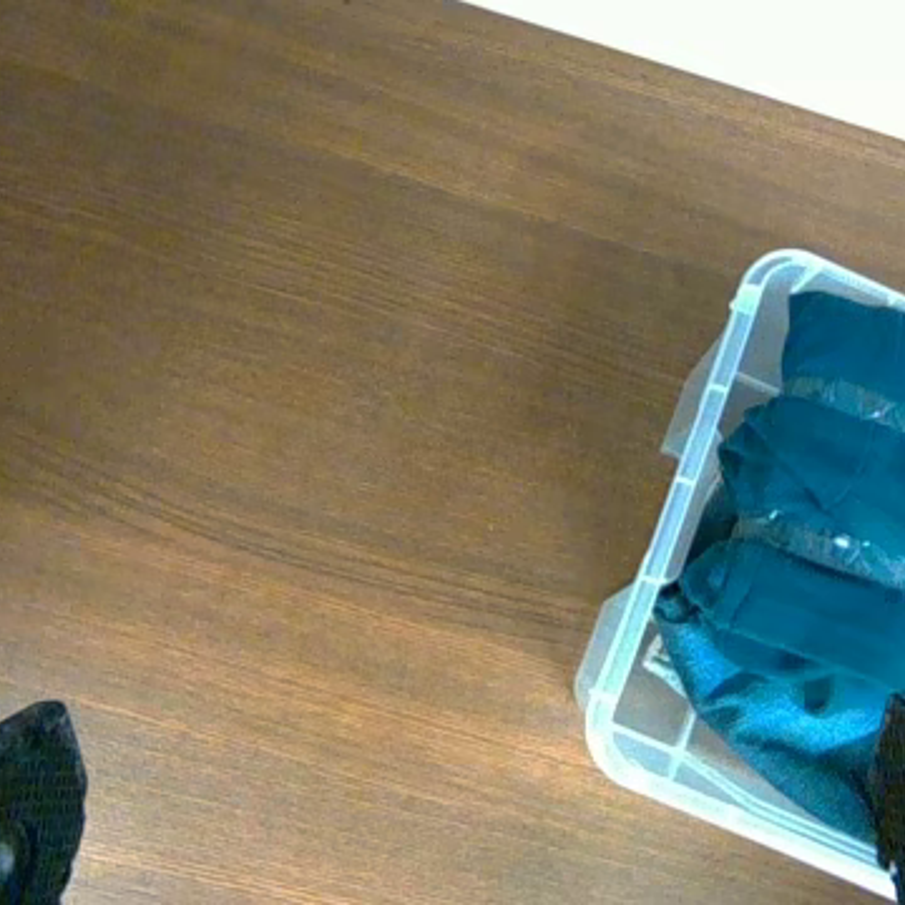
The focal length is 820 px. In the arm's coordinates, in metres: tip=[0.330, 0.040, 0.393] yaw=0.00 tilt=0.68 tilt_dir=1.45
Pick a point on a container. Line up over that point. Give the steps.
Container: at (700, 431)
Going straight down, the gripper lands at: (415, 658)
Error right in the image ~ 0.134 m
Error up in the image ~ 0.113 m
Image right, in the arm's axes = (cos(yaw), sin(yaw)) = (cos(0.00), sin(0.00)) = (1.000, 0.000)
Image up, in the arm's axes = (-sin(yaw), cos(yaw)) = (0.000, 1.000)
Move = error right * image right + error up * image up = 0.134 * (1.000, 0.000) + 0.113 * (0.000, 1.000) = (0.134, 0.113) m
Goal = tip + move = (0.330, 0.040) + (0.134, 0.113) = (0.464, 0.153) m
Length of the move = sqrt(0.134**2 + 0.113**2) = 0.175 m
Lined up before moving (within 0.02 m)? 0.175 >= 0.02, so no
